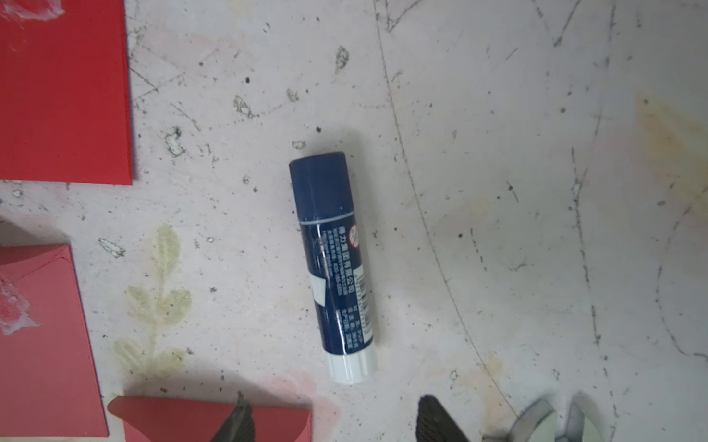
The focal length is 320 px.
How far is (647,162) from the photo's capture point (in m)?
0.155

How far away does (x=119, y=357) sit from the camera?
0.171 m

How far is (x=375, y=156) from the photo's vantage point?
155mm

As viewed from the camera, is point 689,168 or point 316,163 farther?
point 689,168

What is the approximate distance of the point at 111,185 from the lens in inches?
6.08

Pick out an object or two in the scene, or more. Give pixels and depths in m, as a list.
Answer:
- glue stick (331, 266): 0.138 m

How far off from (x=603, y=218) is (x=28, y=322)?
304 millimetres

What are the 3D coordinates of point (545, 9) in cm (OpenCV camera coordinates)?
(8.1, -8.3, 14.6)

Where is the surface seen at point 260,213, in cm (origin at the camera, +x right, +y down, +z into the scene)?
(-4.7, -0.4, 15.9)

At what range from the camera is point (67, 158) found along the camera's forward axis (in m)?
0.153

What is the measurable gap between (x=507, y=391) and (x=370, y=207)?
0.116 metres

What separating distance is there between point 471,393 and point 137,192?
0.199 m

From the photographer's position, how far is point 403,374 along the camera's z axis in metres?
0.171

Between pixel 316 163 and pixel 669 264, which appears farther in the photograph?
pixel 669 264

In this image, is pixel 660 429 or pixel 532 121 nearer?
pixel 532 121

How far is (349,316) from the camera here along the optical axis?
142 millimetres

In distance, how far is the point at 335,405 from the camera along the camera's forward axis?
0.573 feet

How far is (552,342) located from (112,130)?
240 mm
